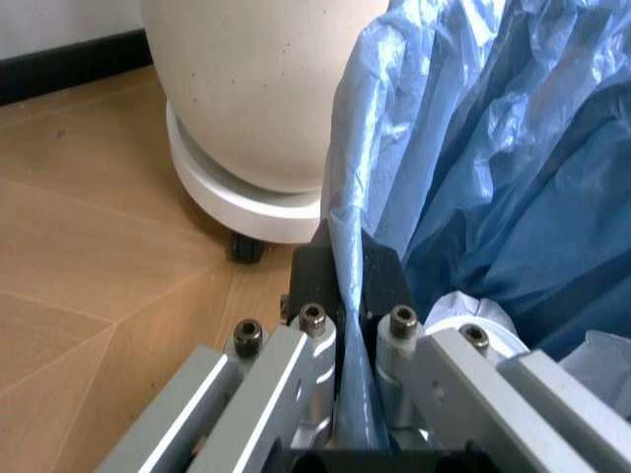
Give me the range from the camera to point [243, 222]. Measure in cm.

45.9 cm

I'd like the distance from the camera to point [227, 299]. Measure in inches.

19.4 in

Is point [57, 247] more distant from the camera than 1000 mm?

no

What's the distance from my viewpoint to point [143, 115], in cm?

64.3 cm

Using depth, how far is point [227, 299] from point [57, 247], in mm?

267 mm

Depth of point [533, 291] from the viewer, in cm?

22.8 cm

